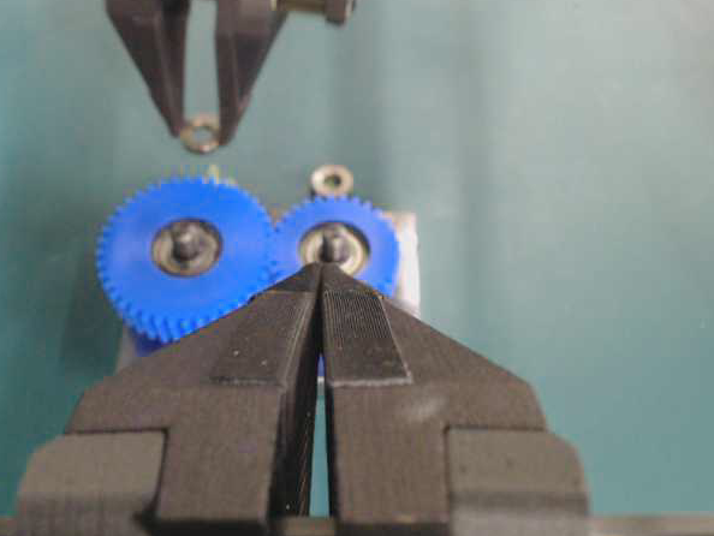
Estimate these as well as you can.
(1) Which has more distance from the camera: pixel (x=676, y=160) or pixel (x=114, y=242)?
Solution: Pixel (x=676, y=160).
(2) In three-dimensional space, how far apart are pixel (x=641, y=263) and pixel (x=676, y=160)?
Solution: 82 mm.
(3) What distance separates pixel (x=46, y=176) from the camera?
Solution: 450 mm.
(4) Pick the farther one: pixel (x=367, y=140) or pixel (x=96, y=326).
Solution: Pixel (x=367, y=140).
